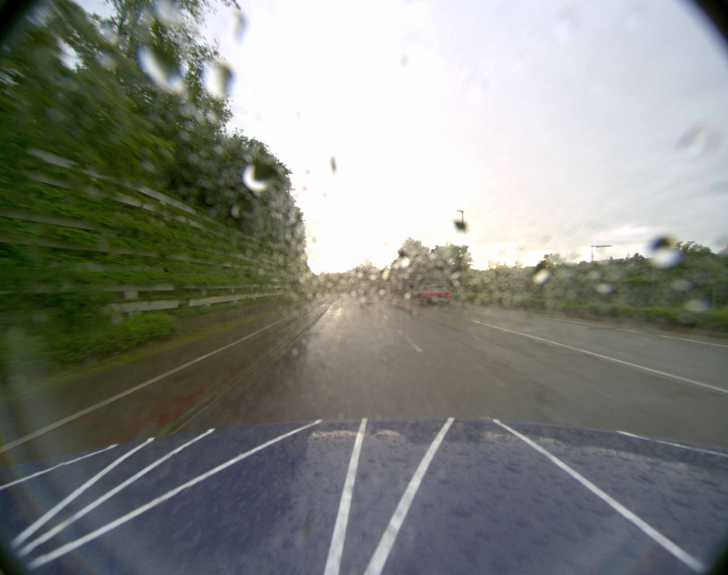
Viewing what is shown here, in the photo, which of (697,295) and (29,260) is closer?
(29,260)

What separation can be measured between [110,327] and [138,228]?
359 cm

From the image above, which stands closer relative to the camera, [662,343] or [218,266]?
[662,343]

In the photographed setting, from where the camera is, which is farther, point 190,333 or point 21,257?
point 190,333

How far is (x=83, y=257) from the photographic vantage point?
22.0 ft

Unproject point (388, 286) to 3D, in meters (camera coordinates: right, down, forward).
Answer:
(4.50, -0.84, 51.19)

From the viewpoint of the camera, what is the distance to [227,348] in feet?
22.3

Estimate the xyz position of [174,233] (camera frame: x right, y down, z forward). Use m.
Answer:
(-7.28, -2.17, 9.76)

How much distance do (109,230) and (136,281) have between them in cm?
157

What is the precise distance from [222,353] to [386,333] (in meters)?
4.92

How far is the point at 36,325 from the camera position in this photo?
4.74 meters

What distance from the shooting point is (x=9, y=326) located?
506 cm

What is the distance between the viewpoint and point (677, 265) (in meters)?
44.8

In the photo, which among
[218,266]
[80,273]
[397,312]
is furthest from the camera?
[397,312]

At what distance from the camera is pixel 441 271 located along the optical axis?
115ft

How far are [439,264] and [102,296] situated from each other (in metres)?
31.9

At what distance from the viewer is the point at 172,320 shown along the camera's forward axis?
8078 mm

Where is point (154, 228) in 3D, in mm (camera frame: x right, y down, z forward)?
(-7345, -2148, 8914)

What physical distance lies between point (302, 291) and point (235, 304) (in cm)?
1789

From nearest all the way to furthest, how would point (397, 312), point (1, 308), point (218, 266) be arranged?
point (1, 308)
point (218, 266)
point (397, 312)

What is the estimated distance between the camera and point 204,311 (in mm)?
9604

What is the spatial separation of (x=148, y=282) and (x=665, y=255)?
7261 cm

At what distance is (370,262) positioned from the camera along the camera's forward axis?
68036 millimetres
